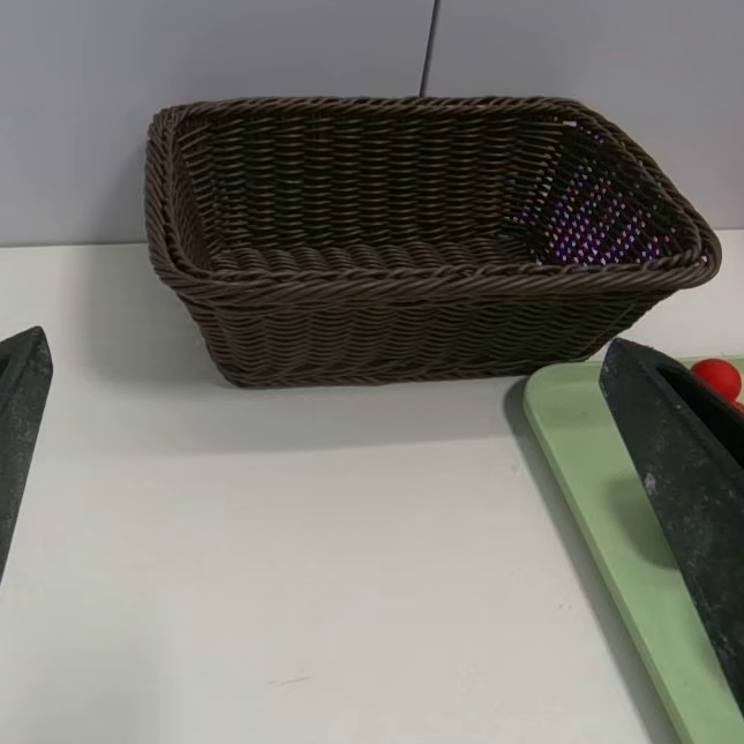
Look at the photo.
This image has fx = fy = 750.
Camera-to-dark brown wicker basket range?
39.4 centimeters
I'd like the real length of the dark brown wicker basket, please.
29.5 centimeters
